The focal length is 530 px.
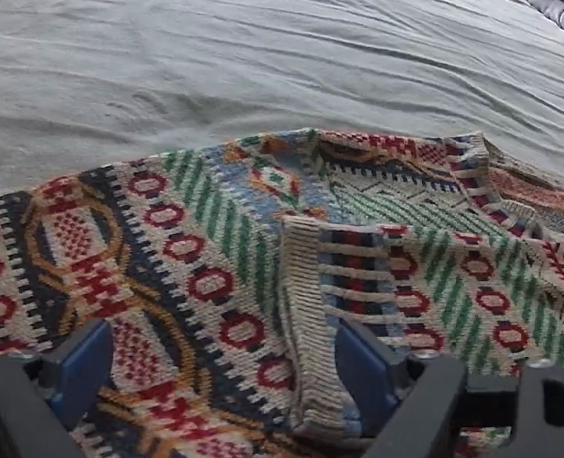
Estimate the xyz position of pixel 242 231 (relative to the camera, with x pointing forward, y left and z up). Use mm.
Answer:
(217, 16, -1)

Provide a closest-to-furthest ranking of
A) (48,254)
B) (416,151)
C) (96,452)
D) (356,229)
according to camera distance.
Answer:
(96,452) < (48,254) < (356,229) < (416,151)

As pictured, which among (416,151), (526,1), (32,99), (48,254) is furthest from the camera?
(526,1)

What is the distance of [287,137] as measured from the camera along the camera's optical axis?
0.900 feet

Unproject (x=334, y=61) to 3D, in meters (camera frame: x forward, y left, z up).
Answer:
(0.419, -0.046, 0.138)

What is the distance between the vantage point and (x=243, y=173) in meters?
0.255

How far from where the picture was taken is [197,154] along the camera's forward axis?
25.7 cm

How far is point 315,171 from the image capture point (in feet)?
0.892

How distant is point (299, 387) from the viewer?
16.0 cm

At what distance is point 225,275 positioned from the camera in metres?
0.198

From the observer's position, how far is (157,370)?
16.2 centimetres

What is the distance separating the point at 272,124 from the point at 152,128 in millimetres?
72

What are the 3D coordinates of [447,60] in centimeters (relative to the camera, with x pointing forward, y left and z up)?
(49.3, -16.9, 16.7)

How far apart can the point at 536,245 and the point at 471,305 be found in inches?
2.67

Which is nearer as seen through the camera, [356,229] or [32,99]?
[356,229]

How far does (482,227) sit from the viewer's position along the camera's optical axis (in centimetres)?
26.7

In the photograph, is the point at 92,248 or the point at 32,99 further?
the point at 32,99

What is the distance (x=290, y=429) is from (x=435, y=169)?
19.2 cm

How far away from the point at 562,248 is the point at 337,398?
0.557 feet

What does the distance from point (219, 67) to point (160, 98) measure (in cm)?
6.8

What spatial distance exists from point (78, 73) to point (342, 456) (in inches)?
10.68

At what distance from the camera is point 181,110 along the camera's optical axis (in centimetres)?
29.7

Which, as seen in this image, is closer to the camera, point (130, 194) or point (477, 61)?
point (130, 194)
